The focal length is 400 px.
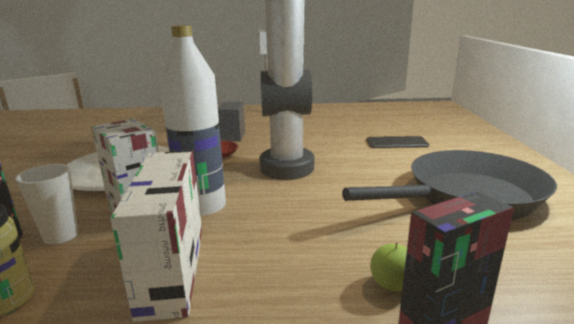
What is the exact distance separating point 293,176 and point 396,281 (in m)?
0.38

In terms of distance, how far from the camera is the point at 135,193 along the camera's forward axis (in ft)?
1.52

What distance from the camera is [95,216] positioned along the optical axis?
69.9cm

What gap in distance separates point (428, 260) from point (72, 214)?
0.54 metres

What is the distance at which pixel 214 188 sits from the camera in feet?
2.27

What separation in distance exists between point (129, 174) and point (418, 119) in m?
0.88

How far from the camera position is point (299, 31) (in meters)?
0.72

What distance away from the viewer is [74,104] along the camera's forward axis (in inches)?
96.11

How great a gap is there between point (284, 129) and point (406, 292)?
46.4 centimetres

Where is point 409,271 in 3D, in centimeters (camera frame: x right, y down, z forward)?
(12.1, 10.9, 39.7)

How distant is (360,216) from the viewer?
2.235 feet

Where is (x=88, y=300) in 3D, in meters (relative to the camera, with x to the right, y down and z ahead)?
(-0.251, 0.175, 0.501)

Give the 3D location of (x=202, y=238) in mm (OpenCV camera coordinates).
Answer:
(-132, 121, 627)

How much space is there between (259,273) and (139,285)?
0.530ft

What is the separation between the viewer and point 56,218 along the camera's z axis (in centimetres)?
60.4

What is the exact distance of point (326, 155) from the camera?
951 mm

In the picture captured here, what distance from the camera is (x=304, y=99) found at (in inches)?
30.57

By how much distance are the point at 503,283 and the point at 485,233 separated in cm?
19.2
